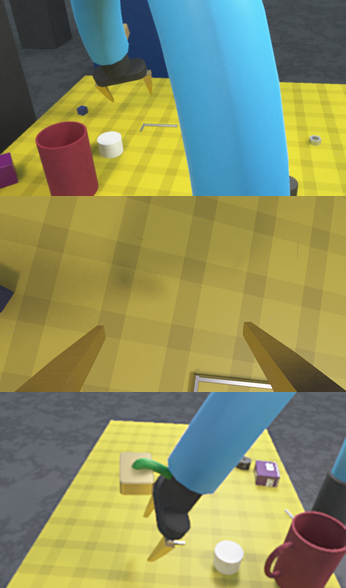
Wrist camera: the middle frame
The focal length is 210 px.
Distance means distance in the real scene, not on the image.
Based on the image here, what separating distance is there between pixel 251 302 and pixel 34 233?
0.614 feet

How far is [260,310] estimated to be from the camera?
0.190 metres

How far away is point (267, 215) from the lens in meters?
0.198

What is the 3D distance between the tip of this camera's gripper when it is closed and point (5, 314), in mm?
130

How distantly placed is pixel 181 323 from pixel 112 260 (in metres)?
0.077

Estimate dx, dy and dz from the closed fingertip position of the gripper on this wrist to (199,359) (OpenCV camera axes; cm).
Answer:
(2.2, 3.3, 5.0)

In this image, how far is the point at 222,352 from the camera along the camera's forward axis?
0.182 meters

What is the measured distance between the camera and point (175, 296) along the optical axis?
0.590ft

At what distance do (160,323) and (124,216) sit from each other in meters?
0.094

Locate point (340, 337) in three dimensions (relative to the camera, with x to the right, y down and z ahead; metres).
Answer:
(0.158, 0.040, 0.201)

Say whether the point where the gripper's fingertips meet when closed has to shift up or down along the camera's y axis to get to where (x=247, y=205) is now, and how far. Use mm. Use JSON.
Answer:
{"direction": "up", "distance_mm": 103}

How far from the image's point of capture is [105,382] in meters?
0.167

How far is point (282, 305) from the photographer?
0.636 feet

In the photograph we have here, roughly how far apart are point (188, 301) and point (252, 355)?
7.4 cm

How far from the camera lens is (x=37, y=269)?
0.165 meters

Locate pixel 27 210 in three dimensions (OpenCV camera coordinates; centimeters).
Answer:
(-11.4, -6.5, 16.7)

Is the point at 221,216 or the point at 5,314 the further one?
the point at 221,216

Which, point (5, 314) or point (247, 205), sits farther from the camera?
point (247, 205)

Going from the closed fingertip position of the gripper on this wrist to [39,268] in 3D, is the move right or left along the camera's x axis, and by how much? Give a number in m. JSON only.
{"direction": "left", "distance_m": 0.104}

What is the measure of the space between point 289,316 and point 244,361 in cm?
5.8

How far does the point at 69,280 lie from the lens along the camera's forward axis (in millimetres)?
168

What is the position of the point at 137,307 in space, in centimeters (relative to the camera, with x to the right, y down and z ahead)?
(-2.9, 1.1, 17.4)

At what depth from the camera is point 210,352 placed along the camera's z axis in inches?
7.12
